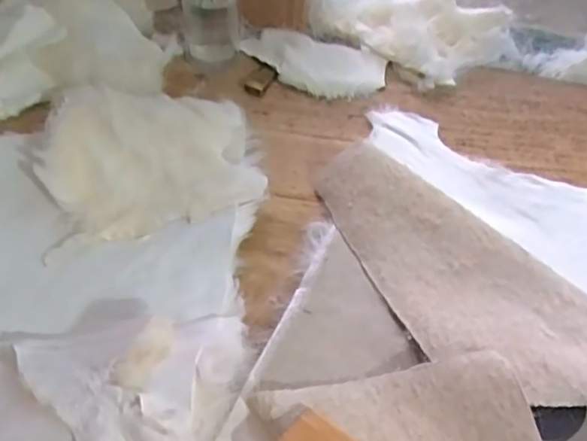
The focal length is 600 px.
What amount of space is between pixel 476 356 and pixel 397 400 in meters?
0.064

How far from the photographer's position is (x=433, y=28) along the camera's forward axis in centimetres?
72.2

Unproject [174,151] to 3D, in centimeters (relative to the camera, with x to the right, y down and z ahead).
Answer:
(-10.7, -6.2, 53.5)

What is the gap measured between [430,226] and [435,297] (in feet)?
0.211

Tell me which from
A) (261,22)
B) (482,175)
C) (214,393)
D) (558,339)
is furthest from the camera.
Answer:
(261,22)

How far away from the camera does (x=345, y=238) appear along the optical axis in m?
0.515

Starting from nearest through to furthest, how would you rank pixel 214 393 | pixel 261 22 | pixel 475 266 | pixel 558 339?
pixel 214 393 < pixel 558 339 < pixel 475 266 < pixel 261 22

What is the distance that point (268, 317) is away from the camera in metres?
0.464

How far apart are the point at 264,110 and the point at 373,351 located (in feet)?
0.991

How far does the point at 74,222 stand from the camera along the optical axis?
0.496 meters

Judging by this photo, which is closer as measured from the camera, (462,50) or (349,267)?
(349,267)

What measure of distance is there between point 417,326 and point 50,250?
29.7cm

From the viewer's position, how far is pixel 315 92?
0.665 metres

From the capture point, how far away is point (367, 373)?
433 mm

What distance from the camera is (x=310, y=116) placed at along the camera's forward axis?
64.0cm

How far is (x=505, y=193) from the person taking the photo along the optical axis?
1.880ft

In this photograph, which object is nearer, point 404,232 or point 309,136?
point 404,232

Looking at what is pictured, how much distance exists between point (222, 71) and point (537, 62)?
0.406 metres

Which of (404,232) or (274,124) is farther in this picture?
(274,124)

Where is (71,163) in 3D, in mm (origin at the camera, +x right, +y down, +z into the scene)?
(-188, -48, 504)

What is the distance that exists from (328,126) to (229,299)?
245 mm

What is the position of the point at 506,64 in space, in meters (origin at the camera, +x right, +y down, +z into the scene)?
(0.271, -0.199, 0.758)

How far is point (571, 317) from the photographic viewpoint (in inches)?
18.18
